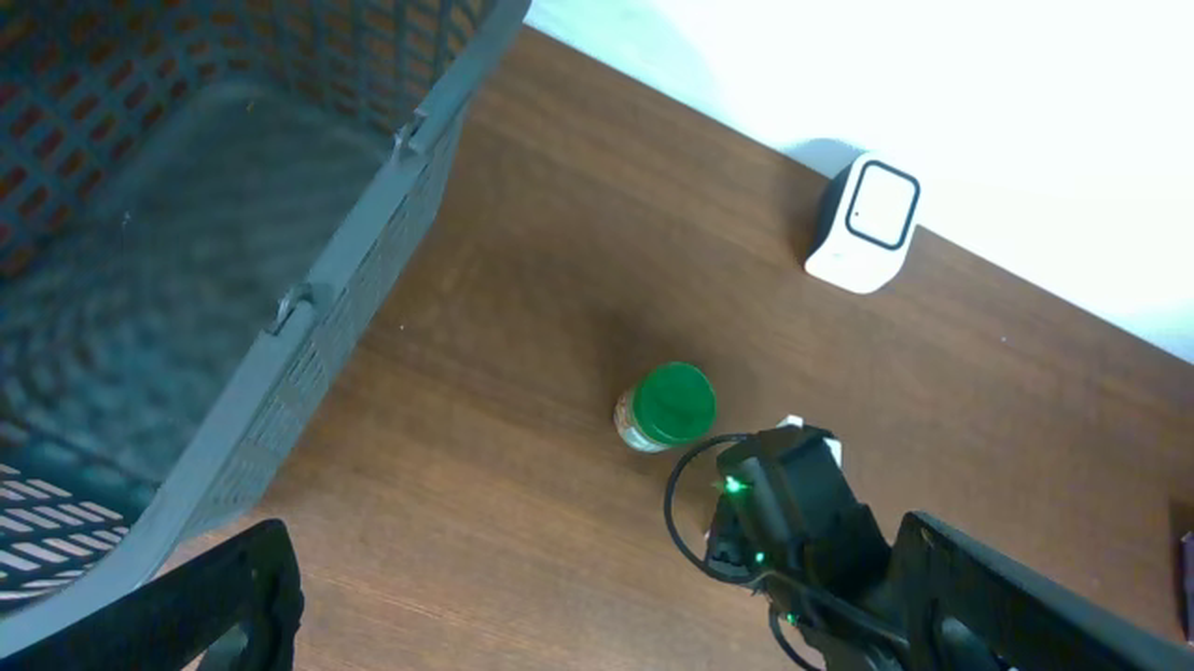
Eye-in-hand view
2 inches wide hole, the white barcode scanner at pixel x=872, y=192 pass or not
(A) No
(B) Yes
A
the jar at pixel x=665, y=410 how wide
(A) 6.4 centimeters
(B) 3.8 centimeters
A
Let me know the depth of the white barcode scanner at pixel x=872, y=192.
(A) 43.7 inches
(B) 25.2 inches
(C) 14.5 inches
B
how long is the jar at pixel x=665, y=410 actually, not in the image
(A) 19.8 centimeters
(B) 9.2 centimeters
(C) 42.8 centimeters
B
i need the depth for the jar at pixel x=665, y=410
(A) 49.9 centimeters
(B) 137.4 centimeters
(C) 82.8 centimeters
A
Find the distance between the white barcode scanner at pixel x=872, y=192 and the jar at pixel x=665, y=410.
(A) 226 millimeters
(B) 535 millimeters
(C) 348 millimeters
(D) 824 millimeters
C
